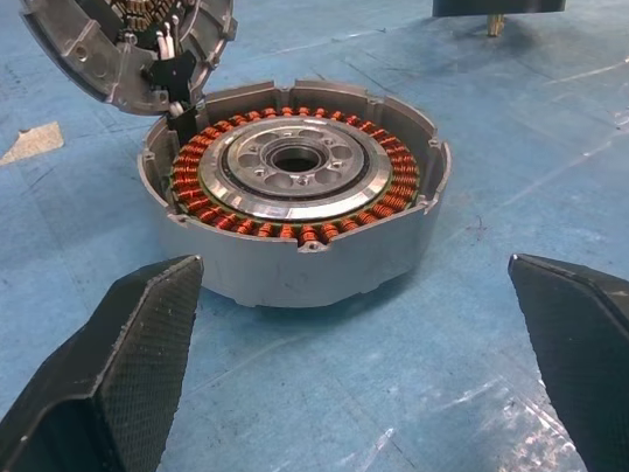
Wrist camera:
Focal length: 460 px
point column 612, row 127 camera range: 21.4 cm.
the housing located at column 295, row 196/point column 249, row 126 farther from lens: Point column 249, row 126.
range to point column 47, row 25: 11.3 cm.
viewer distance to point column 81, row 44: 12.1 cm.
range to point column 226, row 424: 10.8 cm.
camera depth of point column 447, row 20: 32.8 cm.
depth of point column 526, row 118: 22.0 cm.
